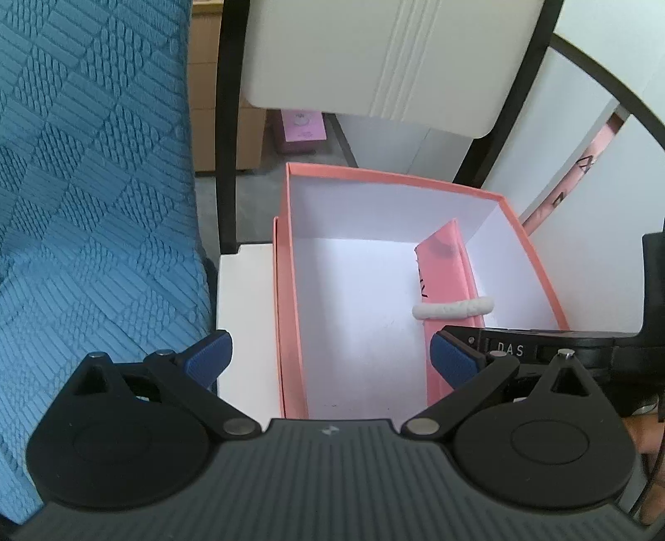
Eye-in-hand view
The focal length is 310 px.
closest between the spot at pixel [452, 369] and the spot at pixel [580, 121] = the spot at pixel [452, 369]
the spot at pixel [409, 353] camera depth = 34.7 cm
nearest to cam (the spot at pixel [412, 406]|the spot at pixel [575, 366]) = the spot at pixel [575, 366]
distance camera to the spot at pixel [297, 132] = 110.7 cm
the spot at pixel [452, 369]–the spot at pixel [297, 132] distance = 114.3 cm
